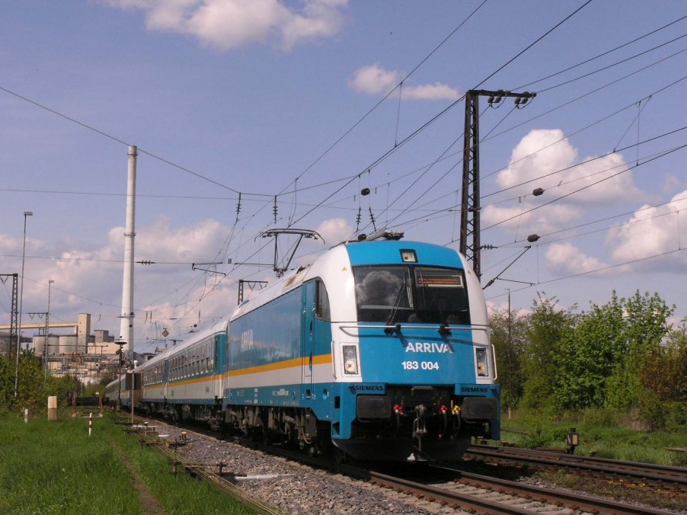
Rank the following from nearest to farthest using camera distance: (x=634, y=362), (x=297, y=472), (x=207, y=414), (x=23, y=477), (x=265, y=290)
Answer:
(x=23, y=477), (x=297, y=472), (x=265, y=290), (x=207, y=414), (x=634, y=362)

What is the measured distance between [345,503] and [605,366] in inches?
1716

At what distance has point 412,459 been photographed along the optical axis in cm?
1459

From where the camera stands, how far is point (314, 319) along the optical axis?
49.8 feet

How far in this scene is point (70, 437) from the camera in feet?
81.4

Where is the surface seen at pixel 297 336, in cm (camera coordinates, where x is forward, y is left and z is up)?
(1653, 87, -149)

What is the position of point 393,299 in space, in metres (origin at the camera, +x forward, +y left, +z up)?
(14.21, -0.81, -0.68)

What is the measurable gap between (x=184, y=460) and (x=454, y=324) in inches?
273

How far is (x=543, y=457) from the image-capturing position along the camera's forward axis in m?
18.2

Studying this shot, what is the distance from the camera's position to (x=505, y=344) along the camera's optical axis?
71988 mm

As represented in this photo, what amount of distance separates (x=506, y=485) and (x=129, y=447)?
11.7 metres

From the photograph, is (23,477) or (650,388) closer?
(23,477)

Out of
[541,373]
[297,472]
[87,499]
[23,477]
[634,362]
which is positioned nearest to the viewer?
[87,499]

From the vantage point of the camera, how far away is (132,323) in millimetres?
62700

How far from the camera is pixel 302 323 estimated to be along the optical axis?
52.9 feet

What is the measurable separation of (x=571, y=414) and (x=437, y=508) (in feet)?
134

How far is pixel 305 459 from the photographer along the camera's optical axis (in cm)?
1791

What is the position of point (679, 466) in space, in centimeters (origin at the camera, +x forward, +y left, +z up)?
(1679, -647, -402)

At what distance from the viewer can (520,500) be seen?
11.8 meters

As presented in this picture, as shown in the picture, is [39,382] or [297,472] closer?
[297,472]

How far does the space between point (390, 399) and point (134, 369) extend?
52.0m

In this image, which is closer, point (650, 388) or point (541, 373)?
point (650, 388)

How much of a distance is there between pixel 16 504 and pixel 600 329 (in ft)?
155
